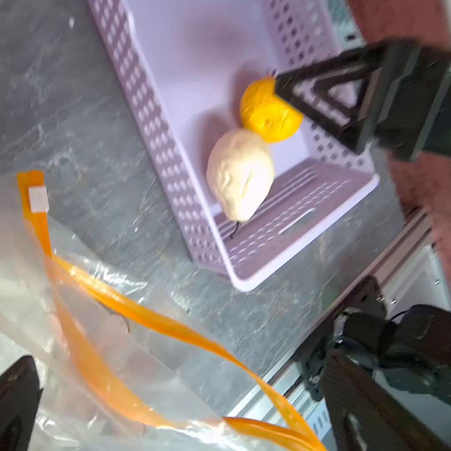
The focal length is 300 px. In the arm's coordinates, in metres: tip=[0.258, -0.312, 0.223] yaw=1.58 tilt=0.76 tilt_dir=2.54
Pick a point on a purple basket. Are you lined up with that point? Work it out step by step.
Purple basket: at (209, 11)
Where the gripper would land if lowered straight down: (74, 284)
Gap right in the picture ~ 0.145 m
Gap up in the picture ~ 0.299 m
Picture right, in the arm's axes = (cos(yaw), sin(yaw)) = (cos(1.58), sin(1.58)) = (-0.009, 1.000)
Picture up, in the arm's axes = (-sin(yaw), cos(yaw)) = (-1.000, -0.009)
Move = gap right * picture right + gap up * picture up = 0.145 * (-0.009, 1.000) + 0.299 * (-1.000, -0.009) = (-0.300, 0.142) m
Goal = tip + move = (0.258, -0.312) + (-0.300, 0.142) = (-0.042, -0.170) m
Distance to move = sqrt((-0.300)**2 + 0.142**2) = 0.332 m
Lined up (within 0.02 m)? 0.332 >= 0.02, so no
